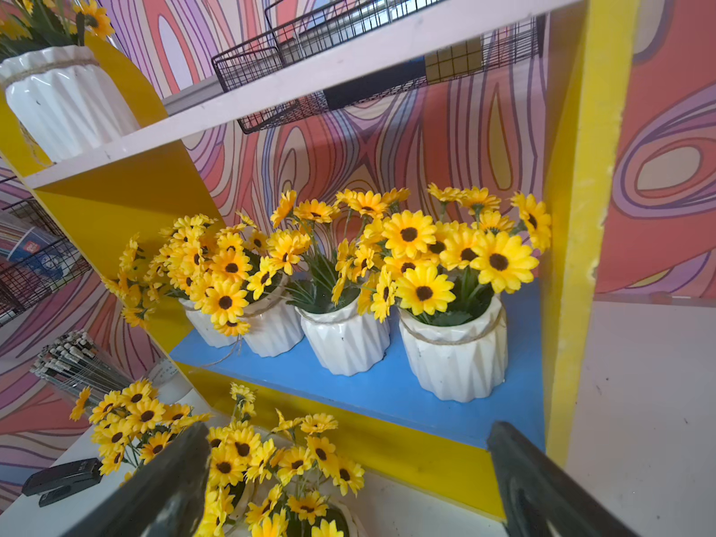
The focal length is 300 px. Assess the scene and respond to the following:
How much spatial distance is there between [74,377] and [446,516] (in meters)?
0.582

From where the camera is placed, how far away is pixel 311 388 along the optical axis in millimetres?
334

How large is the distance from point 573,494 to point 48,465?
0.875m

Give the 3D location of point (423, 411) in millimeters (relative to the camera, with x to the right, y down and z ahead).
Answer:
(59, 122, 279)

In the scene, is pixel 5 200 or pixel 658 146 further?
pixel 5 200

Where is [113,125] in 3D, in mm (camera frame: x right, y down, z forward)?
(-254, -138, 305)

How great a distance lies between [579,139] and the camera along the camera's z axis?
4.37 inches

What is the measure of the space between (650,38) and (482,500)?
0.528 metres

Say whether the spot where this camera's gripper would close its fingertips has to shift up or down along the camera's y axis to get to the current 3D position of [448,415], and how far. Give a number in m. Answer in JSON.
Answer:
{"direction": "down", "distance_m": 0.072}

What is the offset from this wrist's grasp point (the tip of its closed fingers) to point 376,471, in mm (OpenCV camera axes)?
(24, 189, 285)

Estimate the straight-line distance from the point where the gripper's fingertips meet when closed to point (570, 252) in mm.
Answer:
118

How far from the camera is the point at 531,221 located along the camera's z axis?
197 millimetres

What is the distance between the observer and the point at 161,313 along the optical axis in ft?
1.481

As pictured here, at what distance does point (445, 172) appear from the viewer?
540mm

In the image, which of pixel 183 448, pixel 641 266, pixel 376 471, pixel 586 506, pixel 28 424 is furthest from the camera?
pixel 28 424

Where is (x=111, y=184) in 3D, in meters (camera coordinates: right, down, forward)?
(-0.329, -0.104, 0.392)

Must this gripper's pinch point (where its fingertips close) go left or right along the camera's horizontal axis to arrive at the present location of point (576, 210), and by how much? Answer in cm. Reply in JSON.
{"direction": "right", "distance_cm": 9.0}

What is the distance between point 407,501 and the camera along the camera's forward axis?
349 mm

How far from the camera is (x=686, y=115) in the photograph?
1.242ft

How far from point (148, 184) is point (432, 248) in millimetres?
429

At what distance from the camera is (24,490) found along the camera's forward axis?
462 millimetres

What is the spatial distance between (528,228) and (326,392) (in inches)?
9.66

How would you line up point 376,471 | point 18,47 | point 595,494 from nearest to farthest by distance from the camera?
point 18,47 < point 595,494 < point 376,471

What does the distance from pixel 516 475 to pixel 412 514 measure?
331 millimetres

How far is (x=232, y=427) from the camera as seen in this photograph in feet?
1.128

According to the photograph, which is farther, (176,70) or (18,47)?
(176,70)
